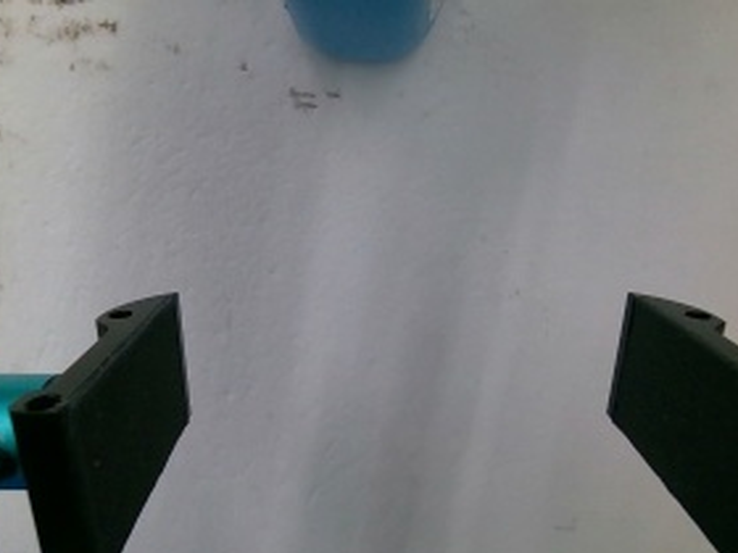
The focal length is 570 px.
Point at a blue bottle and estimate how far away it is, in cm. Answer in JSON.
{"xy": [367, 32], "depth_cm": 16.0}
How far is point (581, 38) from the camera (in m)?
0.170
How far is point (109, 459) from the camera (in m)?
0.076
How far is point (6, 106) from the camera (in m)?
0.183
